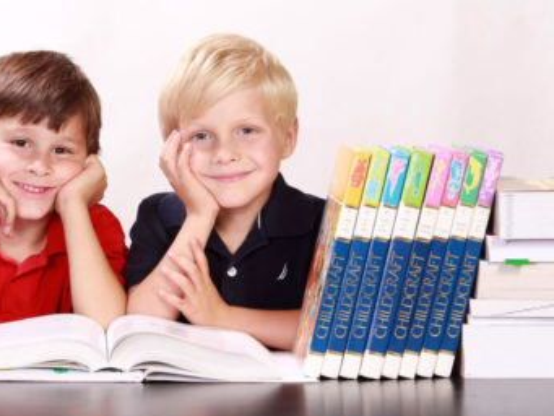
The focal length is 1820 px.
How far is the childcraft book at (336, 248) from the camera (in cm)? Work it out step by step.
Edge pixels: (358, 147), (305, 372)
Actual span ≈ 23.9 cm
Span in the image = √((358 - 305)² + (372 - 147)²) = 231 px
Depth = focal length · actual span / span in the image = 1820 · 23.9 / 231 = 188.3 cm
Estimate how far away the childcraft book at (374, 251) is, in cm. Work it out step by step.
Edge pixels: (401, 147), (348, 378)
Actual span ≈ 24.5 cm
Span in the image = √((401 - 348)² + (378 - 147)²) = 237 px
Depth = focal length · actual span / span in the image = 1820 · 24.5 / 237 = 188.1 cm
